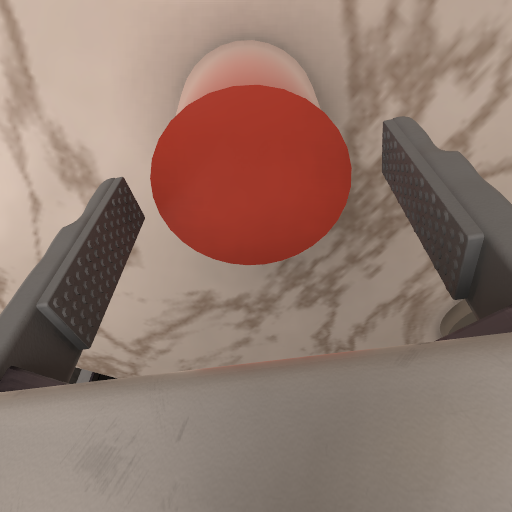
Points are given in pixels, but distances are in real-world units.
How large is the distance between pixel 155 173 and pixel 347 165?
74 millimetres

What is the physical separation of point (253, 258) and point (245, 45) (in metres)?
0.10

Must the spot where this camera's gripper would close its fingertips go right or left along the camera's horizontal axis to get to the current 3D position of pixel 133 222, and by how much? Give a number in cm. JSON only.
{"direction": "left", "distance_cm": 5.0}

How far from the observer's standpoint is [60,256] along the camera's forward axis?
0.11 meters

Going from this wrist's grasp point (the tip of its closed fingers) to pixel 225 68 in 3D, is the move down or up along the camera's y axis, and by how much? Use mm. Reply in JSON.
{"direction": "up", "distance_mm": 45}

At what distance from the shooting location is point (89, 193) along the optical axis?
0.24m

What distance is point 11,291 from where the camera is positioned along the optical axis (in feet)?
0.97

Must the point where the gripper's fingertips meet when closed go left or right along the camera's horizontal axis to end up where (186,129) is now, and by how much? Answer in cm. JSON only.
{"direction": "left", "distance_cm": 2.3}

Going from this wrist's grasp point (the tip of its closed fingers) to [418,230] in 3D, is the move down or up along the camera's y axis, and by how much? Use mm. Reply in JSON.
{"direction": "down", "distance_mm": 26}

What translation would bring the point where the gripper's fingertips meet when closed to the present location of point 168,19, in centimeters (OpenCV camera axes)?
(-4.3, -8.6, 3.1)

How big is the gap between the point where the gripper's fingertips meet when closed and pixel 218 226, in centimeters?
2.6

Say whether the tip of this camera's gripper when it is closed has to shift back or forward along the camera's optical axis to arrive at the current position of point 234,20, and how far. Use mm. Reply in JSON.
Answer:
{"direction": "forward", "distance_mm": 32}

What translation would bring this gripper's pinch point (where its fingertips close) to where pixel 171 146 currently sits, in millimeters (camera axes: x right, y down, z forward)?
(-29, -6, -17)

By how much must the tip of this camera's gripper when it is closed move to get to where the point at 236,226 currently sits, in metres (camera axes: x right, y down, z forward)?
(-0.007, 0.021, 0.007)

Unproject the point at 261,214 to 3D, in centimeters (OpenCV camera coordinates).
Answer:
(0.2, -1.8, 14.6)

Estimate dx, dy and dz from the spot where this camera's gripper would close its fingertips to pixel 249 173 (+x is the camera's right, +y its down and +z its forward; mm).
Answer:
(-1, 2, -9)

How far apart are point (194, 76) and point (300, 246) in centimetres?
9.6

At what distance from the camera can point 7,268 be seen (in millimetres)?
278

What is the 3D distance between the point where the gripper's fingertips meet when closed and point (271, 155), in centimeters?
1.6

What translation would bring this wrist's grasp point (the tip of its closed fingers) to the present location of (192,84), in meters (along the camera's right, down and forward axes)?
(-0.027, -0.044, 0.014)
